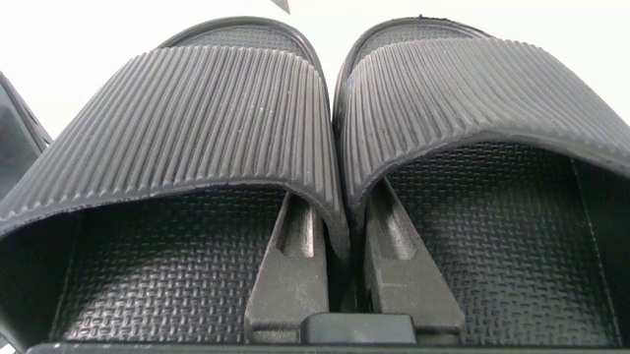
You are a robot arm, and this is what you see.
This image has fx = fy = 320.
Please tell me the depth of the surface at <235, 205> as seen from the camera. Roughly is fine.
10 cm
i need the depth for the surface at <490, 178>
Roughly is fine.
13 cm
How far is the surface at <491, 172> from me, looking through this camera? Roughly is fine.
12 cm
What distance separates the surface at <235, 205> from the surface at <491, 172>? Roughly is fine.
10 cm
